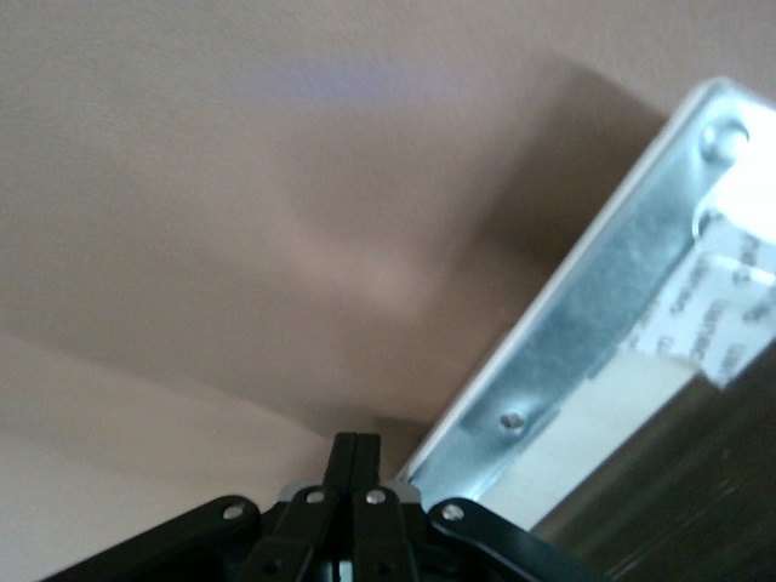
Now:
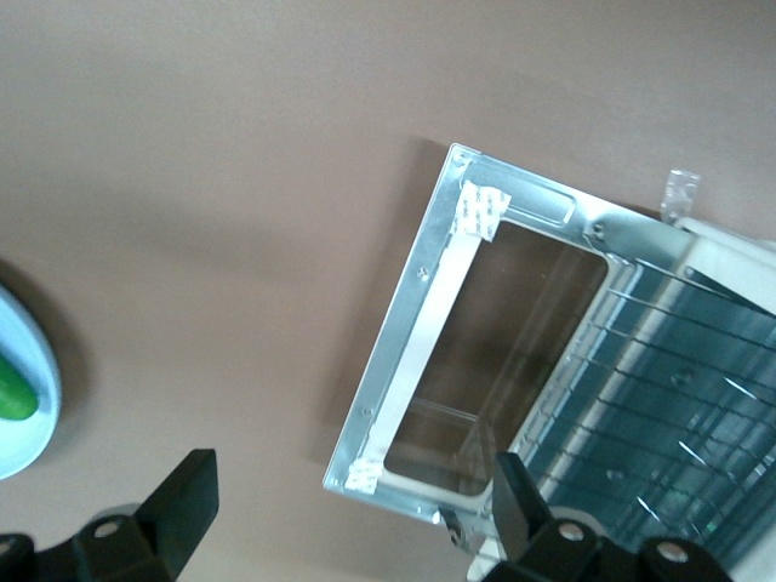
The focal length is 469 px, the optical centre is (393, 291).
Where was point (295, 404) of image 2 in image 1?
hidden
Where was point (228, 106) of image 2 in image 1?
out of view
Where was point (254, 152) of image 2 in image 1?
[134, 31]
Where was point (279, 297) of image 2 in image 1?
[192, 368]
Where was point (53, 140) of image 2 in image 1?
out of view
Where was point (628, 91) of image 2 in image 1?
out of view
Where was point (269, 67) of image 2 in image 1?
out of view
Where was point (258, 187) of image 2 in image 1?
[148, 126]
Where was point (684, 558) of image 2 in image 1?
on the gripper
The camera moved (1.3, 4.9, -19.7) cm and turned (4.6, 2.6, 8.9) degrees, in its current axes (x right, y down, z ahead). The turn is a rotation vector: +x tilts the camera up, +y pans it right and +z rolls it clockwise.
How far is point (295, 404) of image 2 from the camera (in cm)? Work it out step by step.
Same point in image 1: hidden, so can't triangulate
Depth by eye ~ 40.0 cm
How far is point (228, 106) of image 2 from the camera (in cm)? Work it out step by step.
Same point in image 1: out of view, so can't triangulate
Depth by eye ~ 30.9 cm
